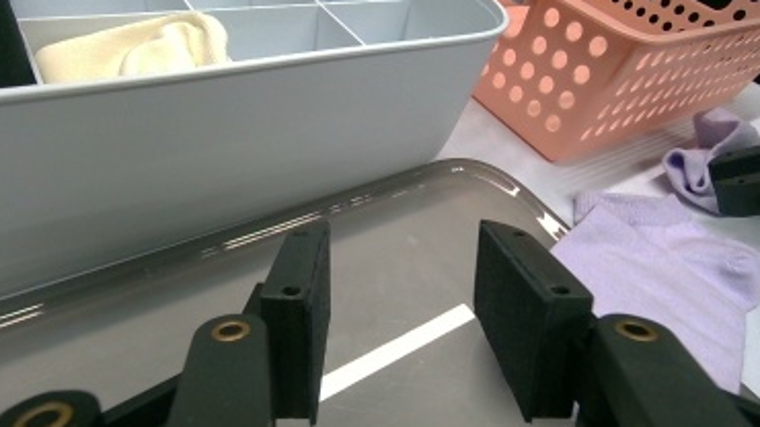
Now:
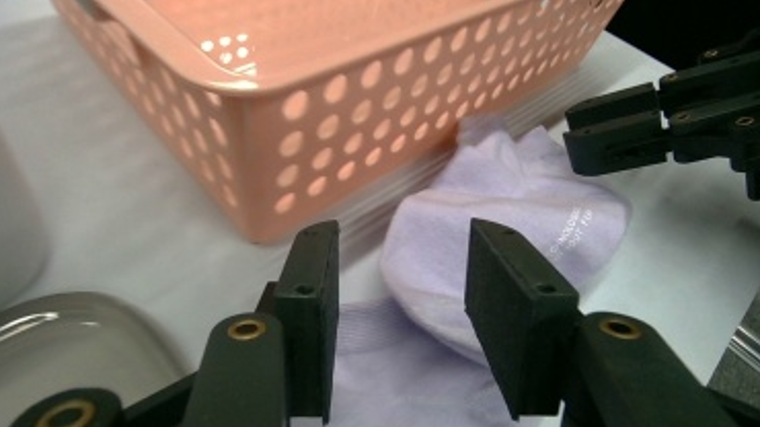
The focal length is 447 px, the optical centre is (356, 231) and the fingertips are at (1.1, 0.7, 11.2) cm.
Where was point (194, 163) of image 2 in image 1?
[515, 105]
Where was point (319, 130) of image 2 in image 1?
[634, 84]
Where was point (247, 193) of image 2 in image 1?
[571, 121]
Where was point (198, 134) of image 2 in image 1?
[547, 79]
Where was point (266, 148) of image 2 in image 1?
[608, 88]
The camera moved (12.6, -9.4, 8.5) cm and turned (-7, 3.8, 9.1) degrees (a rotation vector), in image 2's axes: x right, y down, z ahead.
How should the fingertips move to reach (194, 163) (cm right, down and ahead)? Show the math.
In image 1: (515, 105)
Lens distortion: small
With the camera's turn undone = (515, 105) rotated by (7, -3.8, -9.1) degrees = (462, 25)
Parallax in x = 462 − 194 = 268 px
Pixels from centre = 462 − 356 = 106 px
Depth = (focal length × move right − pixels from centre × move ahead) ÷ parallax = (447 × 12.6 − 106 × 8.5) ÷ 268 = (5632.2 − 901) ÷ 268 = 4731.2 ÷ 268 = 17.7 cm
Right of the camera = (x − centre x) × depth ÷ focal length = (194 − 356) × 17.7 ÷ 447 = -6.4 cm
Down from the camera = (y − centre y) × depth ÷ focal length = (163 − 231) × 17.7 ÷ 447 = -2.7 cm
Offset = (right, down, depth) − fingertips = (-6.4, -2.7, 17.7) − (1.1, 0.7, 11.2) = (-7.5, -3.4, 6.5) cm
Would the fingertips close on that exact spot? no
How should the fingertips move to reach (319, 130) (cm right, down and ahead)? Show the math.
In image 1: (634, 84)
Lens distortion: small
With the camera's turn undone = (634, 84) rotated by (7, -3.8, -9.1) degrees = (577, -14)
Parallax in x = 577 − 319 = 258 px
Pixels from centre = 577 − 356 = 221 px
Depth = (focal length × move right − pixels from centre × move ahead) ÷ parallax = (447 × 12.6 − 221 × 8.5) ÷ 258 = (5632.2 − 1878.5) ÷ 258 = 3753.7 ÷ 258 = 14.5 cm
Right of the camera = (x − centre x) × depth ÷ focal length = (319 − 356) × 14.5 ÷ 447 = -1.2 cm
Down from the camera = (y − centre y) × depth ÷ focal length = (130 − 231) × 14.5 ÷ 447 = -3.3 cm
Offset = (right, down, depth) − fingertips = (-1.2, -3.3, 14.5) − (1.1, 0.7, 11.2) = (-2.3, -4.0, 3.3) cm
Would the fingertips close on that exact spot? no
